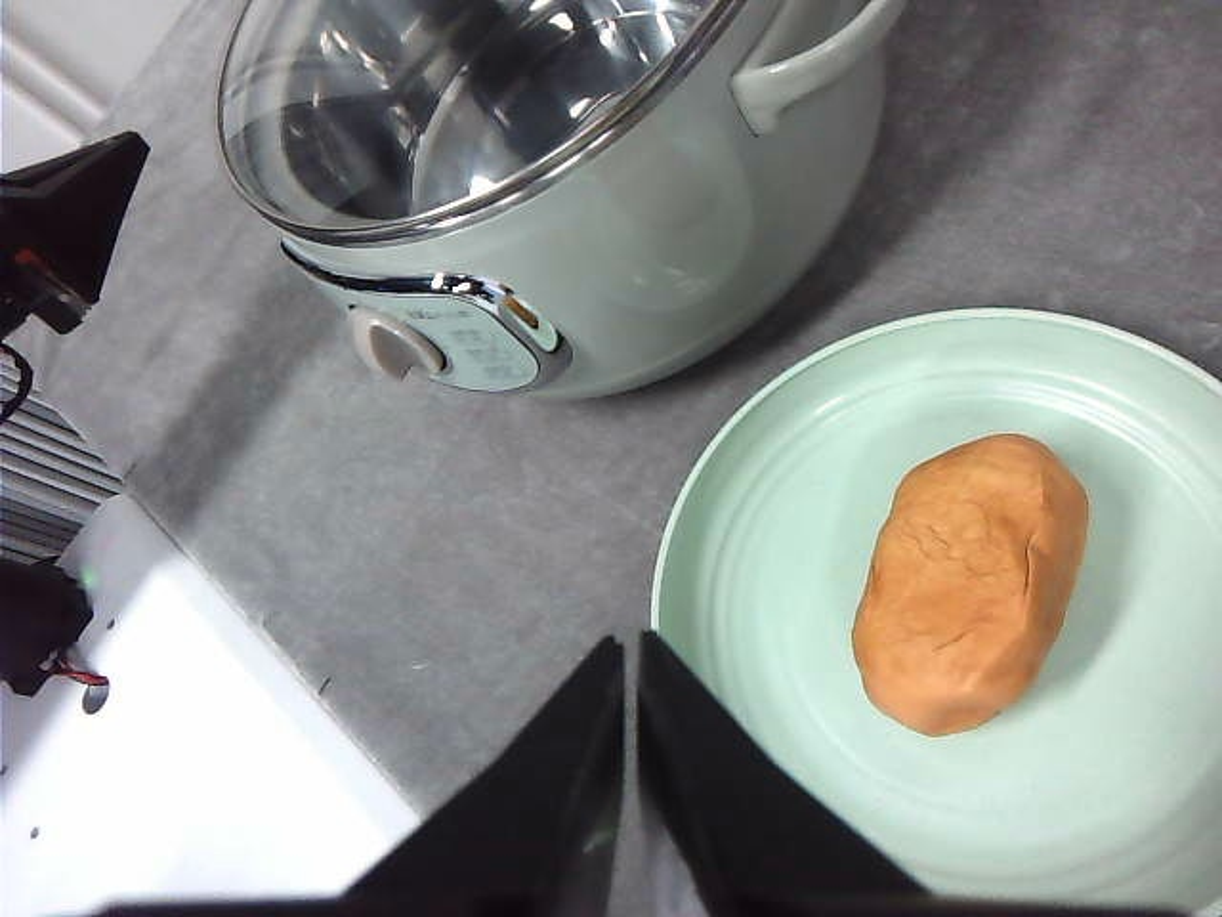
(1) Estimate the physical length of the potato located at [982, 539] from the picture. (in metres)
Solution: 0.088 metres
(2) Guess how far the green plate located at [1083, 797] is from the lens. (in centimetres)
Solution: 24.8 centimetres
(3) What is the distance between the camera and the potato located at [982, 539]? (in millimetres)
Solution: 234 millimetres
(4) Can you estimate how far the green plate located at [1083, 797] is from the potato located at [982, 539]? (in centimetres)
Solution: 8.4 centimetres
